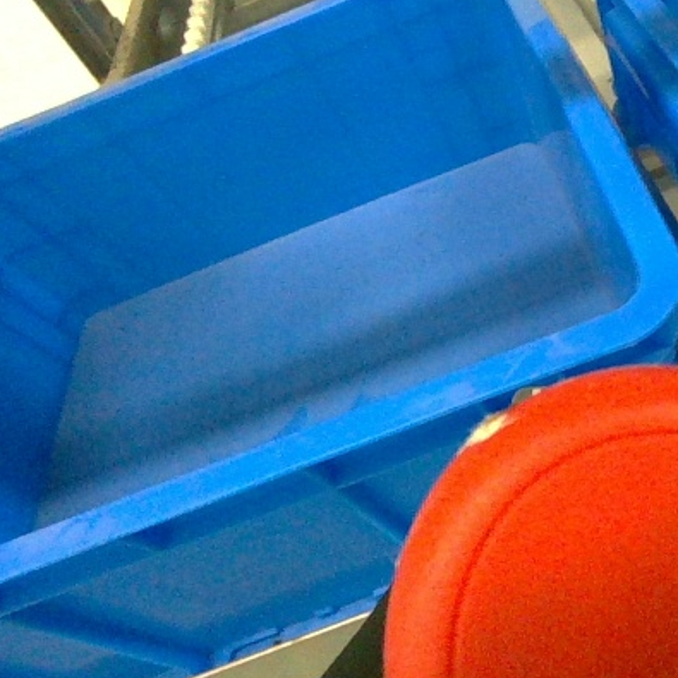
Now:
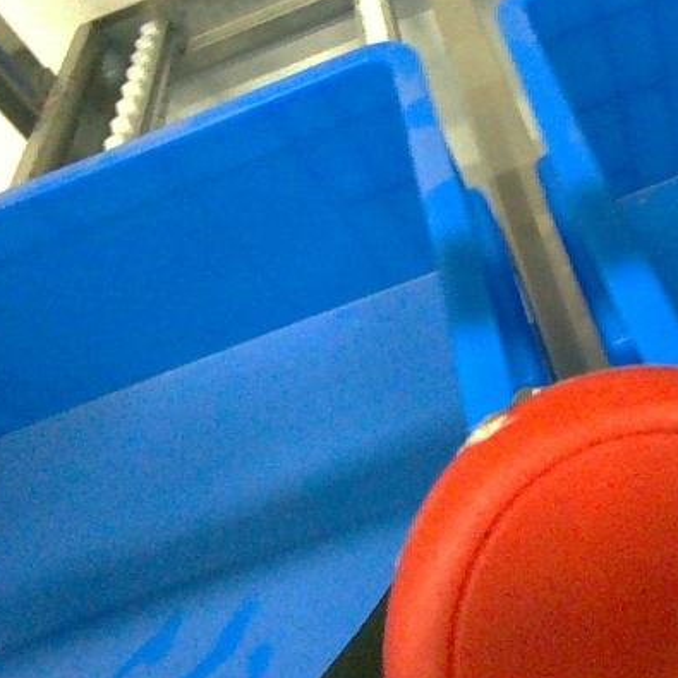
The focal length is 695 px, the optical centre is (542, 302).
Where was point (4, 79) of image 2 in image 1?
[82, 24]
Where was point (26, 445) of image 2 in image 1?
[151, 304]
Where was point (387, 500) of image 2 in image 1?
[472, 319]
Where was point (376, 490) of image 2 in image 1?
[462, 313]
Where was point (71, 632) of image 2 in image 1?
[213, 431]
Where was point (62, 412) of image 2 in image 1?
[180, 278]
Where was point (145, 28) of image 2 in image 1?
out of view
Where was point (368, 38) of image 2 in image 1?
out of view
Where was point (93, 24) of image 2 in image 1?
out of view
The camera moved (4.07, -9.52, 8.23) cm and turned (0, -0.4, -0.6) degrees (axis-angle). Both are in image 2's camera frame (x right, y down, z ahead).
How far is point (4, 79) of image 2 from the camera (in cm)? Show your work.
In image 1: (82, 24)
Lens distortion: small
With the camera's turn undone = (82, 24) rotated by (0, 0.4, 0.6) degrees = (92, 21)
Shift in x = 92 - 4 = 88 px
Pixels from centre = 92 - 542 = -450 px
Depth = (focal length * move right - pixels from centre * move ahead) / shift = (695 * 4.07 - (-450) * 8.23) / 88 = (2828.65 - (-3703.5)) / 88 = 6532.15 / 88 = 74.2 cm
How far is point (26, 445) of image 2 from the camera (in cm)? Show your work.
In image 1: (151, 304)
Lens distortion: small
With the camera's turn undone = (151, 304) rotated by (0, 0.4, 0.6) degrees = (157, 300)
Shift in y = 300 - 445 = -145 px
Pixels from centre = 300 - 302 = -2 px
Depth = (focal length * move down - pixels from centre * move ahead) / shift = (695 * (-9.52) - (-2) * 8.23) / (-145) = (-6616.4 - (-16.46)) / (-145) = -6599.94 / (-145) = 45.5 cm
